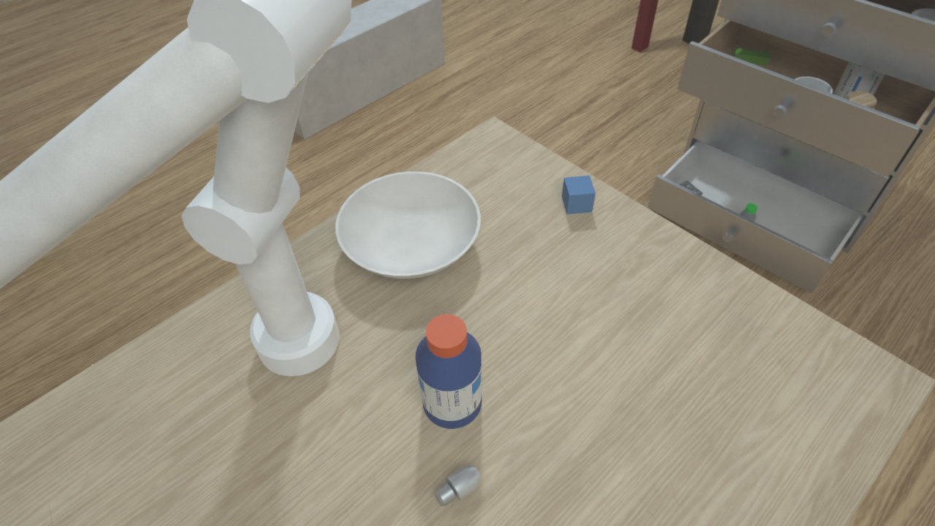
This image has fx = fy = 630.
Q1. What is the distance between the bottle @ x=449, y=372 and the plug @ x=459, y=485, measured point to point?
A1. 3.4 in

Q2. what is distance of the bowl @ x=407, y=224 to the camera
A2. 26.4 in

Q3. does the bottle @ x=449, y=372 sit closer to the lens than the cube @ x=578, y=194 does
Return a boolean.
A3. true

